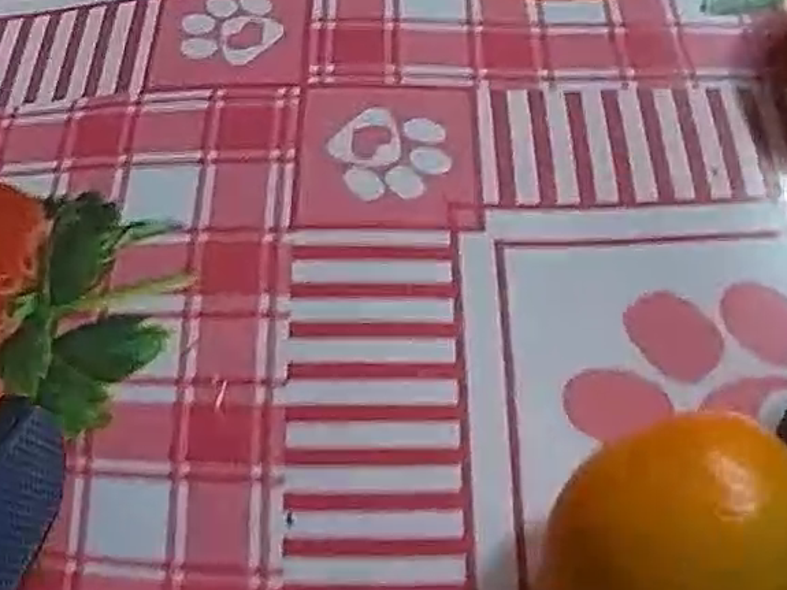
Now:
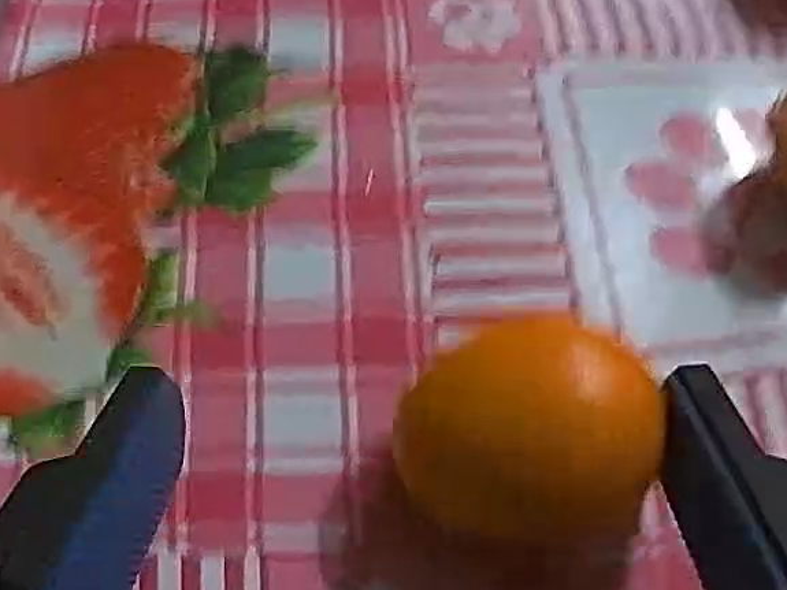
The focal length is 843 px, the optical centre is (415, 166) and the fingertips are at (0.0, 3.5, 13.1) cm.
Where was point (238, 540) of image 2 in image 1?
out of view
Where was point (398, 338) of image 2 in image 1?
out of view
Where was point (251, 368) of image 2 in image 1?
out of view
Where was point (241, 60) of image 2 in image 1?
[94, 213]
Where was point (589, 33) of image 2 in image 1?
[543, 171]
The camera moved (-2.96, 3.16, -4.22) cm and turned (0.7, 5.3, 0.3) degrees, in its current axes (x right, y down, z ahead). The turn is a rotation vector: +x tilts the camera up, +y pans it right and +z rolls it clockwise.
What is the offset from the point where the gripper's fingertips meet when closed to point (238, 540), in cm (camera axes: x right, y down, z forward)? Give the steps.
In image 1: out of view, so can't triangulate
Depth by eye ≈ 11.6 cm
Right of the camera ≈ -2.7 cm
Down from the camera ≈ 5.6 cm
Offset = (right, down, depth) − fingertips = (-2.7, 5.6, 11.6) − (0.0, 3.5, 13.1) = (-2.7, 2.1, -1.5) cm
Between the fingers? maybe
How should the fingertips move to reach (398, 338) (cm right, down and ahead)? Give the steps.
In image 1: out of view, so can't triangulate
Depth by eye ≈ 13.7 cm
Right of the camera = (x − centre x) × depth ÷ focal length = (398 − 415) × 13.7 ÷ 843 = -0.3 cm
Down from the camera = (y − centre y) × depth ÷ focal length = (338 − 166) × 13.7 ÷ 843 = 2.8 cm
Offset = (right, down, depth) − fingertips = (-0.3, 2.8, 13.7) − (0.0, 3.5, 13.1) = (-0.3, -0.7, 0.6) cm
Between the fingers? maybe
